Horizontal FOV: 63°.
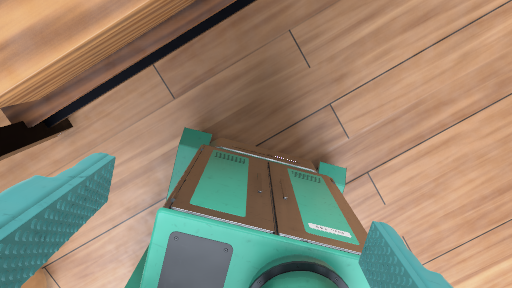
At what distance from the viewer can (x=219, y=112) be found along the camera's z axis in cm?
141.0

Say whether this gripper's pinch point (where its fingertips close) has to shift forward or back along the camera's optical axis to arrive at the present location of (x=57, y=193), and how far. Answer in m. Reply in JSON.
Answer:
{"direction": "back", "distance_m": 0.061}

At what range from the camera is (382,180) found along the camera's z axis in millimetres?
1462

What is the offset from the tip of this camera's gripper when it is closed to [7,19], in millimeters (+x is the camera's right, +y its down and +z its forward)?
(-292, -183, 294)

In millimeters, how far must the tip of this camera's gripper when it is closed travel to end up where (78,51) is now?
423

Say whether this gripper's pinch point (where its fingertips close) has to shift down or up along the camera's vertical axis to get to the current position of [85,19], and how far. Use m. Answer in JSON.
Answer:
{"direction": "up", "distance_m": 0.183}

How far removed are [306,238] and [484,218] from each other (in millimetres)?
1085

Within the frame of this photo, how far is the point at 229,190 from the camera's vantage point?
839mm

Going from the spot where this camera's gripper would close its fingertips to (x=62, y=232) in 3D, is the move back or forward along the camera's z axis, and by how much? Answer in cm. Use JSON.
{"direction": "back", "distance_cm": 5.2}

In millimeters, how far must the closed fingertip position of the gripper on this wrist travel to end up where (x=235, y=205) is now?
567

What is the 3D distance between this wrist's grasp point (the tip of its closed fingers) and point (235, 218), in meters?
0.513

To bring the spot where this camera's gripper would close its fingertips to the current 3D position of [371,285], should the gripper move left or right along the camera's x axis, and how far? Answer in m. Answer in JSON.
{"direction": "right", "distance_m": 0.059}

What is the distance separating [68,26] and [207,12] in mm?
651

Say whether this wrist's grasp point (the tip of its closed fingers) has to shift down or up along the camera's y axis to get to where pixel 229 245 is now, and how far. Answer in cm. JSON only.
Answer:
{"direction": "down", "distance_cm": 13.2}

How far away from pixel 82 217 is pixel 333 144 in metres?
1.308

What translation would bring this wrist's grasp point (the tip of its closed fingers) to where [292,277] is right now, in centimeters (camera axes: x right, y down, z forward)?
(6.2, 16.7, 41.6)

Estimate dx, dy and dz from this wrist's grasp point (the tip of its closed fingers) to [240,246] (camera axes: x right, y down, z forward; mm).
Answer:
(-18, 134, 471)

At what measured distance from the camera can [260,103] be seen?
140.3cm

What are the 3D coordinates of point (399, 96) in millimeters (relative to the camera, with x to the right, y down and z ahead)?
(484, -160, 1398)

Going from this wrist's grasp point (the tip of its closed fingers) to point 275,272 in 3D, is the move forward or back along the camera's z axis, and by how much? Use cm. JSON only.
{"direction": "forward", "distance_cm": 43.5}
